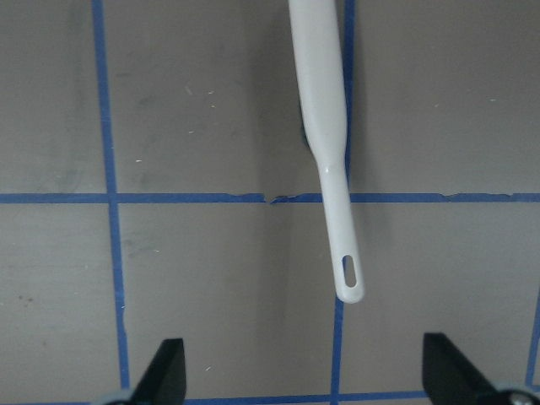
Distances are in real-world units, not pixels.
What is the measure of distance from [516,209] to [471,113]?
0.119 m

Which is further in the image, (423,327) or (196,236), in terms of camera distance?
(423,327)

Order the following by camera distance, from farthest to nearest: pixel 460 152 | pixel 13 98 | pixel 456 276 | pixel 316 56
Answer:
pixel 456 276 → pixel 460 152 → pixel 13 98 → pixel 316 56

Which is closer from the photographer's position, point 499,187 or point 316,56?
point 316,56

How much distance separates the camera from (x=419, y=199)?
0.413 m

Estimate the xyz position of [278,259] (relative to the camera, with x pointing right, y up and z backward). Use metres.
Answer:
(0.008, -0.059, -0.417)

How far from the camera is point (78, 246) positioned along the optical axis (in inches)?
15.75

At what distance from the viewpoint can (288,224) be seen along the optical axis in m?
0.409

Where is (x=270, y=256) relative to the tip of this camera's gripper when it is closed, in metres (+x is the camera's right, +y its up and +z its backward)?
(-0.013, 0.002, -0.255)

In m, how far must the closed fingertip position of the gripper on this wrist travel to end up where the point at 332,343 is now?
0.303

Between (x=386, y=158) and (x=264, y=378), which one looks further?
(x=264, y=378)

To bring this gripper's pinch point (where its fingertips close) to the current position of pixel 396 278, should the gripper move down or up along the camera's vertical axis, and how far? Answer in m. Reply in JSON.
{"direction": "down", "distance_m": 0.025}

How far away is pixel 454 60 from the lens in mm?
386

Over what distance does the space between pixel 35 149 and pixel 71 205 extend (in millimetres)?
63

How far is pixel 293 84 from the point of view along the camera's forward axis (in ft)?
1.253

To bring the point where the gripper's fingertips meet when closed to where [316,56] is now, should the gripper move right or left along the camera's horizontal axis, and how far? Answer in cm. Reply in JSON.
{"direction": "right", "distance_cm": 2.6}

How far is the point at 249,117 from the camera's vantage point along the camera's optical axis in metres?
0.385

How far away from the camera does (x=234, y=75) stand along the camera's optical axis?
1.235 feet

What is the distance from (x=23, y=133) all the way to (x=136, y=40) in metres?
0.141

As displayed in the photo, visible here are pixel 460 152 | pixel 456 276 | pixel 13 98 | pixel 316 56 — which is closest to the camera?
pixel 316 56

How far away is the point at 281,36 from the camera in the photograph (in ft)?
1.221

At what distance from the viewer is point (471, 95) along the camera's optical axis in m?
0.394

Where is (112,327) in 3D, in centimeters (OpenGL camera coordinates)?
(-17.0, -13.3, -42.0)

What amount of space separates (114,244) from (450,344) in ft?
1.144

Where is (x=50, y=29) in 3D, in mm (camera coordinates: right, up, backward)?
(-203, 161, -358)

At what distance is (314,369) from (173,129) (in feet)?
1.000

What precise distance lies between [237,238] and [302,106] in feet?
0.498
